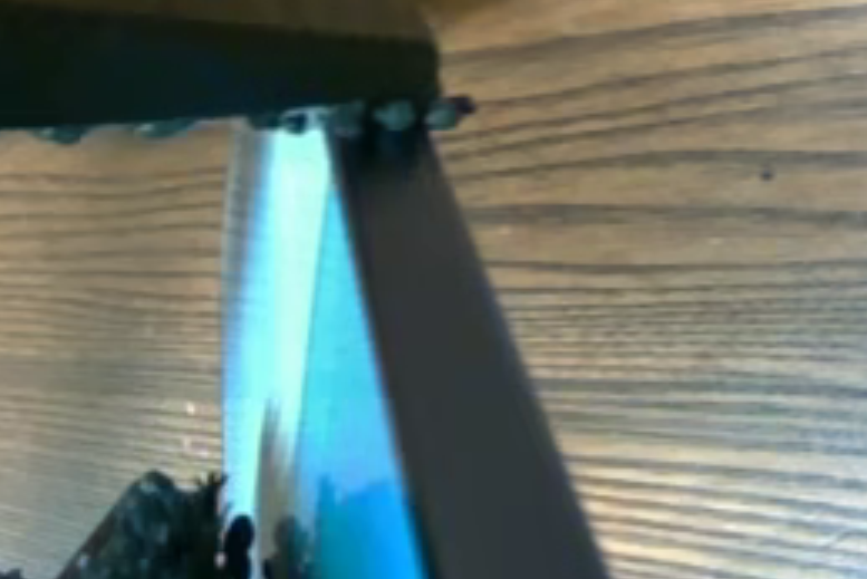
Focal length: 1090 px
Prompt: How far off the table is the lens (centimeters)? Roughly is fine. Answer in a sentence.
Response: The camera is at 18 cm.

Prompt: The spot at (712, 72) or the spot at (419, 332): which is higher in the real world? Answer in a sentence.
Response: The spot at (419, 332) is higher.

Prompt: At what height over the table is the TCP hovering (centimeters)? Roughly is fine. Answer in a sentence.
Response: I'd estimate 11 cm.

